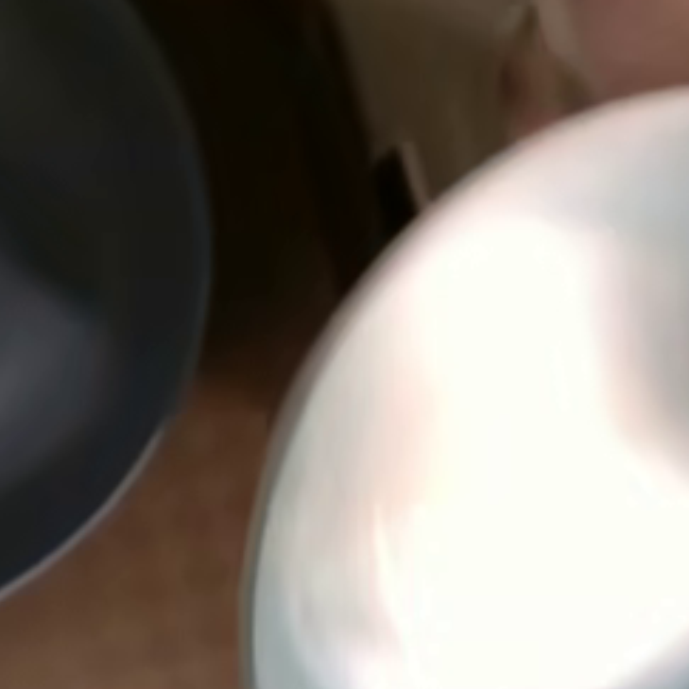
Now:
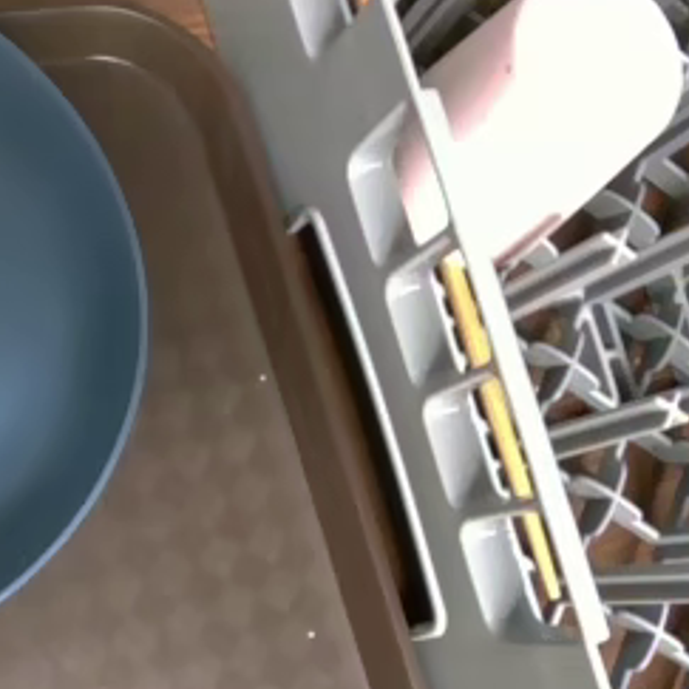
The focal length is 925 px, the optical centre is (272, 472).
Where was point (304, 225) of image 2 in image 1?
[386, 154]
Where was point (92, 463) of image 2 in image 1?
[143, 417]
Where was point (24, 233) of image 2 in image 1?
[70, 154]
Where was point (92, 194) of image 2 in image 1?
[149, 108]
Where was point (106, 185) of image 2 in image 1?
[165, 98]
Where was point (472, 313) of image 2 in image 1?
hidden
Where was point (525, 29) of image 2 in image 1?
out of view
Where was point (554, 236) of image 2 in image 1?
hidden
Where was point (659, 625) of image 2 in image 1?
out of view
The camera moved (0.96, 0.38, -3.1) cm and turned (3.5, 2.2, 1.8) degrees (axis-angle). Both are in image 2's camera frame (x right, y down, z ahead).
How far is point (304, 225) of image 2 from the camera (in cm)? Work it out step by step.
Match in image 1: (386, 154)
Lens distortion: small
Corrected for the turn = (386, 154) rotated by (-3.5, -2.2, -1.8) degrees = (339, 214)
Parallax in x = 339 − 304 = 35 px
Pixels from centre = 339 − 272 = 67 px
Depth = (focal length × move right − pixels from centre × move ahead) ÷ parallax = (925 × 0.96 − 67 × (-3.1)) ÷ 35 = (888 − (-207.7)) ÷ 35 = 1095.7 ÷ 35 = 31.3 cm
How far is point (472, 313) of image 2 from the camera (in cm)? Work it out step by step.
Match in image 1: hidden, so can't triangulate
Depth by eye ≈ 26.0 cm
